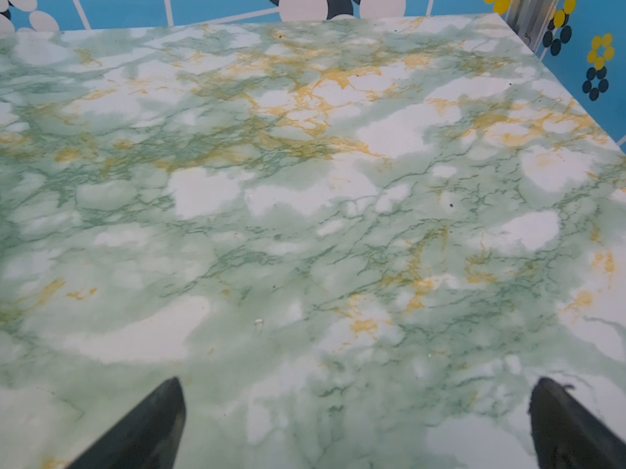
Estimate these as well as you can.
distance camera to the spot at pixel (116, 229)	22.4 centimetres
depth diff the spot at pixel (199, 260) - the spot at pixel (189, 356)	2.8 centimetres
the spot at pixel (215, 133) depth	26.8 centimetres
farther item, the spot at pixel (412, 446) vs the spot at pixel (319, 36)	the spot at pixel (319, 36)
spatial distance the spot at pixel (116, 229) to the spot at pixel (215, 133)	9.1 centimetres
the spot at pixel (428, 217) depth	21.5 centimetres
